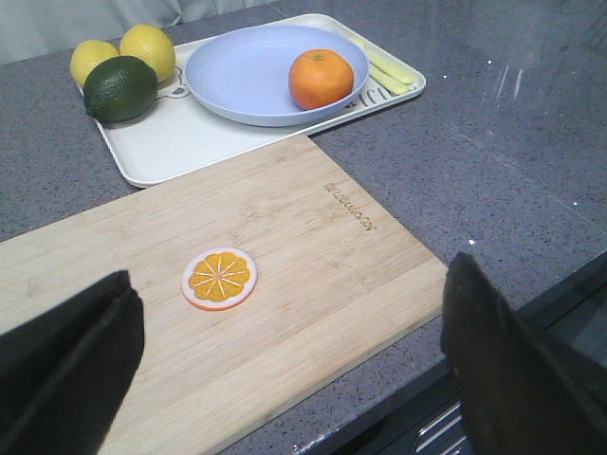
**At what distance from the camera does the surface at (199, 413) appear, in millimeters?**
288 millimeters

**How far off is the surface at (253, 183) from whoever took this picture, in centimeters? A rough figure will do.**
44 centimeters

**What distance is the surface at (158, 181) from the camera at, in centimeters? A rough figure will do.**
44 centimeters

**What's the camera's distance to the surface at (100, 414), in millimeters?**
86 millimeters

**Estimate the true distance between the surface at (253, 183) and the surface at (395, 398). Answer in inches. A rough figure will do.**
9 inches

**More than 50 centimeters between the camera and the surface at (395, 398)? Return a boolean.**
False

